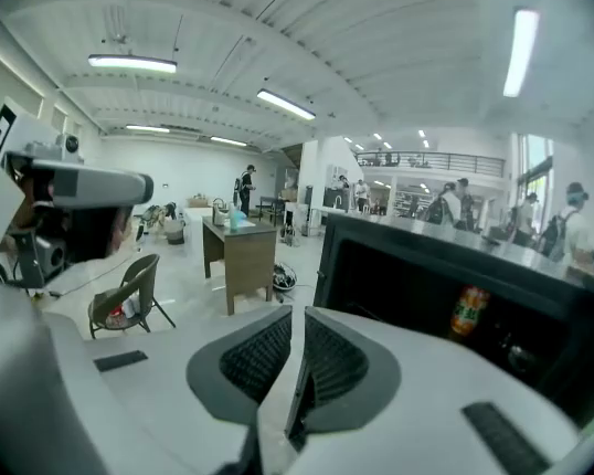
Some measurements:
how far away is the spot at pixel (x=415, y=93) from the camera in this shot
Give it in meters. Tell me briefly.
Estimated at 1.67 meters.
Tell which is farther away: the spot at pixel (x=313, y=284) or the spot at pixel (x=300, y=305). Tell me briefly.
Looks like the spot at pixel (x=313, y=284).
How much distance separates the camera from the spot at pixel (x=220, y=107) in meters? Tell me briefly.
Roughly 2.92 meters.
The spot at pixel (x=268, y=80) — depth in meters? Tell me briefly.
About 1.98 meters from the camera.
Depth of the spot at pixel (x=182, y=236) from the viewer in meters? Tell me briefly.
That's 2.84 meters.
